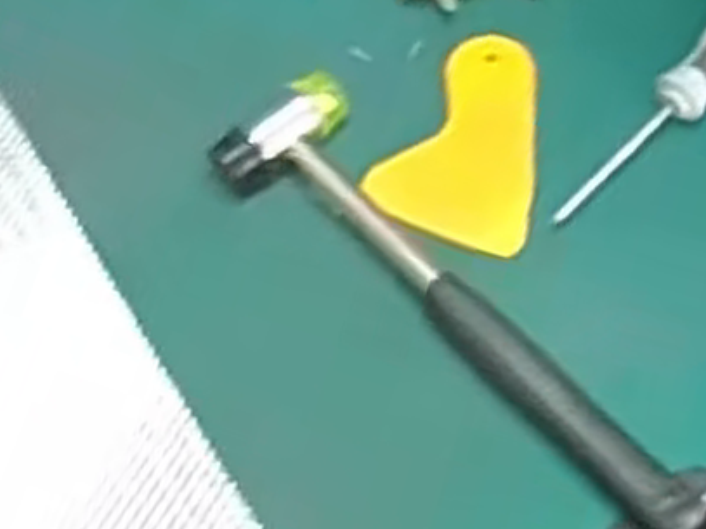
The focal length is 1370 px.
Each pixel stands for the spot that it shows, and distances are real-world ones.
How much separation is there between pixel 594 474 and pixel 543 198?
129mm

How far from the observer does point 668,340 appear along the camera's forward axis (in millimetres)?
576

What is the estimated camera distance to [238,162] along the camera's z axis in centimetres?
56.8

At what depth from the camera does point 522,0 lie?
0.61m

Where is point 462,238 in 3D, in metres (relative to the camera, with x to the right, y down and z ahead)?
(0.045, -0.011, 0.559)

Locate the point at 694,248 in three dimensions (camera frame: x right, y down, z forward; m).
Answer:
(0.146, -0.007, 0.579)

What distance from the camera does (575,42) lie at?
59.9 centimetres

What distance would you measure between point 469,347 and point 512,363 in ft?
0.06

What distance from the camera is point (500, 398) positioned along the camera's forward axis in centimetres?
52.4

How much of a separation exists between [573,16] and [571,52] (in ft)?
0.06

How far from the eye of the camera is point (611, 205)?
22.80 inches

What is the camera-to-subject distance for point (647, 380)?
0.57m

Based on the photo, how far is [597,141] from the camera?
58.5cm

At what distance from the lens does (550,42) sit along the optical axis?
60.1cm

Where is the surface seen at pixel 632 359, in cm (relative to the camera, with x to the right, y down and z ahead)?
(11.8, 4.0, 57.5)
